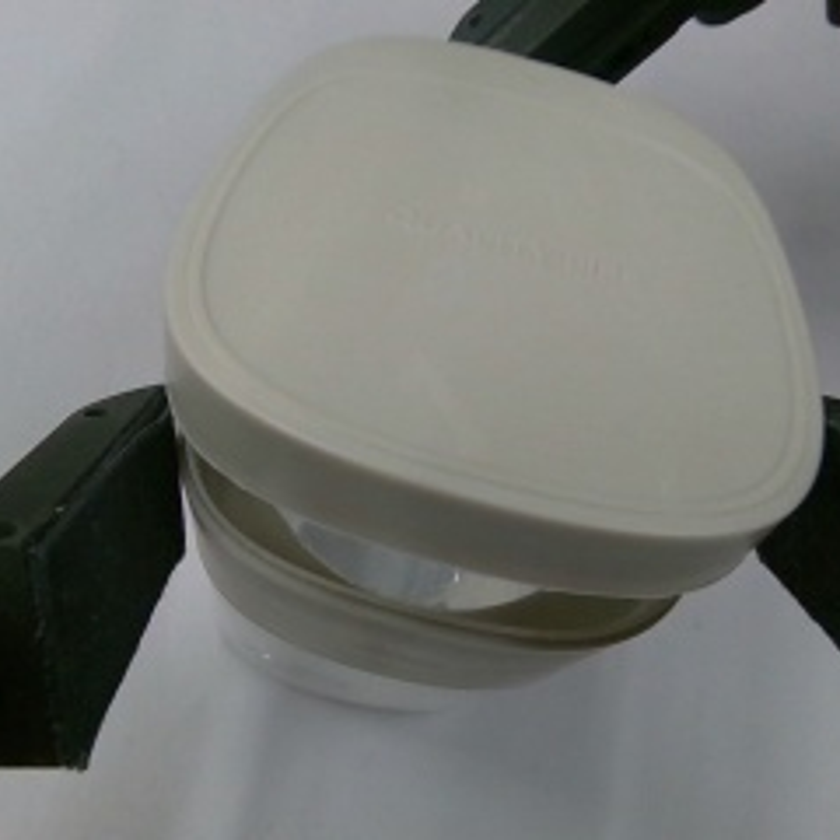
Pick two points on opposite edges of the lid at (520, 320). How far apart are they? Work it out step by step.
Real size ≈ 6.7 cm
Edge pixels: (180, 231), (819, 399)
Apparent size = √((819 - 180)² + (399 - 231)²) = 661 px
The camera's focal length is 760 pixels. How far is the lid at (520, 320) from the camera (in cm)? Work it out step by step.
Depth = focal length · real size / apparent size = 760 · 6.7 / 661 = 7.7 cm
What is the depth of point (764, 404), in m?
0.076
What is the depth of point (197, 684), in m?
0.178
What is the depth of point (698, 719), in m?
0.191
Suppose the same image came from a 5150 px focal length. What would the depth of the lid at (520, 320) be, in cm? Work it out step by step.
Depth = focal length · real size / apparent size = 5150 · 6.7 / 661 = 52.2 cm
